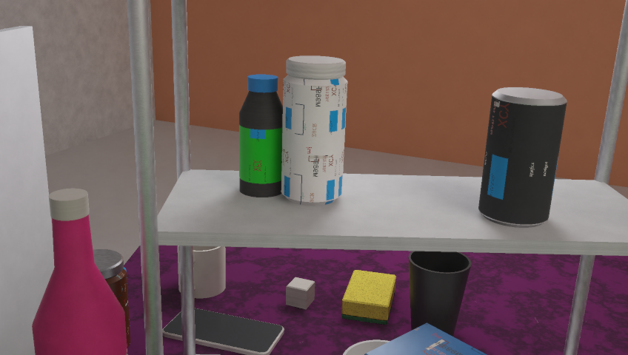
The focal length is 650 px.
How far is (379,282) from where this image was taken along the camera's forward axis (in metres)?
0.985

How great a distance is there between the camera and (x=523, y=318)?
960 millimetres

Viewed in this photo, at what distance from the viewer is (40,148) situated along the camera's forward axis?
4.160 ft

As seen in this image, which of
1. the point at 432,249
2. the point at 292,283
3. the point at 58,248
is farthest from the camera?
the point at 292,283

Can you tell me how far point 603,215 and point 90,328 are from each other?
19.37 inches

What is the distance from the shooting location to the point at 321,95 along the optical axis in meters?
0.606

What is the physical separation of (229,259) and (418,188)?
50.1 centimetres

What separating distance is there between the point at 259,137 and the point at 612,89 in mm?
397

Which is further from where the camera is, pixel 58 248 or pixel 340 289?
pixel 340 289

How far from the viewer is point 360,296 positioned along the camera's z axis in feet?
3.089

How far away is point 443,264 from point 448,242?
351 millimetres

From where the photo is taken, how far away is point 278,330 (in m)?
0.891

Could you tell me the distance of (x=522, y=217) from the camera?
1.977 feet

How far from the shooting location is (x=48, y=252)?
1327mm

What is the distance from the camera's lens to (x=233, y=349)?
848mm

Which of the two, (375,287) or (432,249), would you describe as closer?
(432,249)

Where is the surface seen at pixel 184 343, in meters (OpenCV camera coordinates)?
(-0.161, 0.206, 0.809)

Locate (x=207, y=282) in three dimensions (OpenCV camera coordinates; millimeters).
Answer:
(-160, 157, 979)

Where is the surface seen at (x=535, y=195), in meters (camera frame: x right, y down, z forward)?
(0.203, 0.017, 0.597)

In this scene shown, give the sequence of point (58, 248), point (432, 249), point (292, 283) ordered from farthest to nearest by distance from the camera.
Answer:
point (292, 283)
point (432, 249)
point (58, 248)

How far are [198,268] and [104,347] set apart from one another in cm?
42.2

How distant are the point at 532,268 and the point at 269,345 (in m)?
0.515
